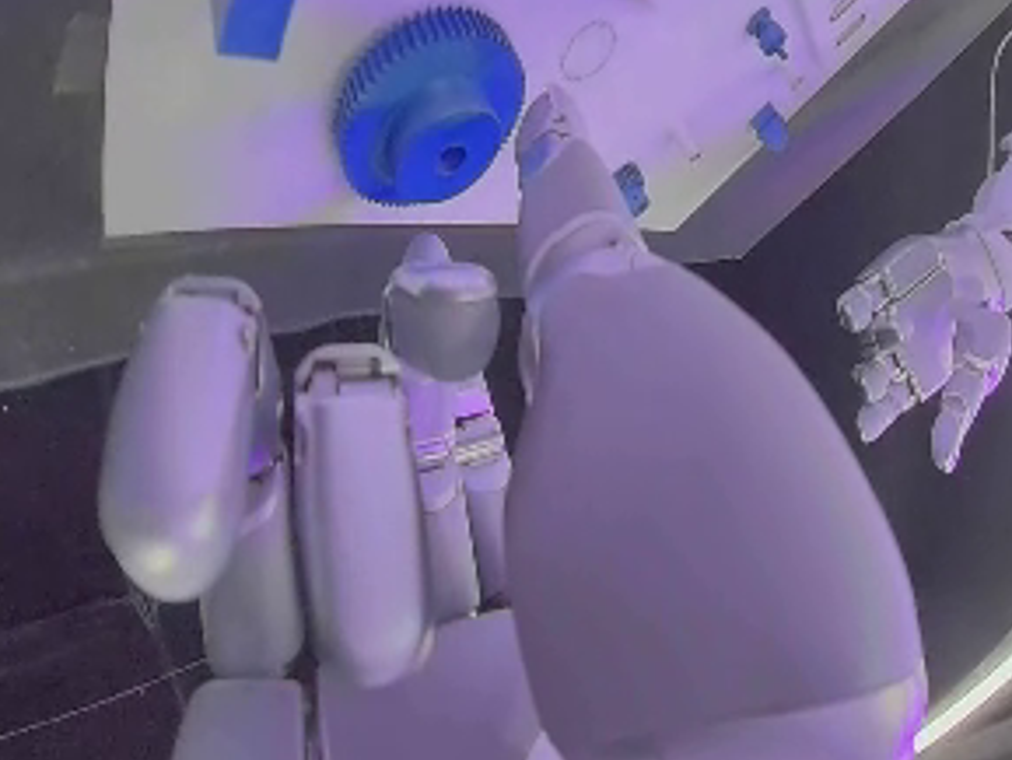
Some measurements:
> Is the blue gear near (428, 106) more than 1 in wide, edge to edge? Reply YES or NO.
YES
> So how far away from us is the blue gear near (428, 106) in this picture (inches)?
Approximately 4.7 in.
